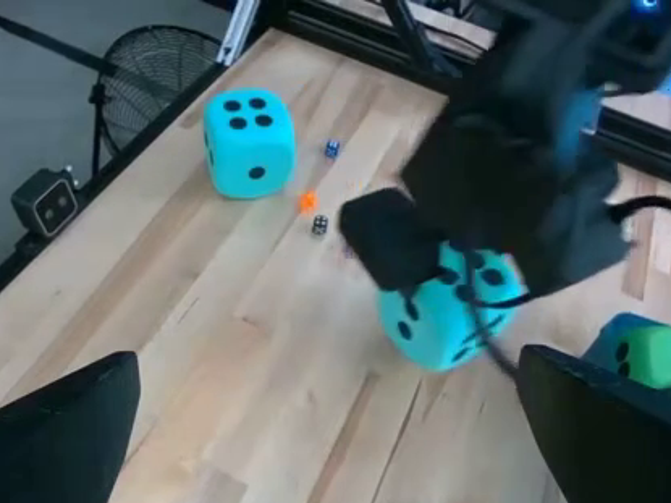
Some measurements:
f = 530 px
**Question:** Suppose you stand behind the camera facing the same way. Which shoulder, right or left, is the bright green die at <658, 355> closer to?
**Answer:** right

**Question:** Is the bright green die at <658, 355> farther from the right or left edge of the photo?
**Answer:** left

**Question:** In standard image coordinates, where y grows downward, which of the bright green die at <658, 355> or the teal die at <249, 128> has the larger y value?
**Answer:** the bright green die

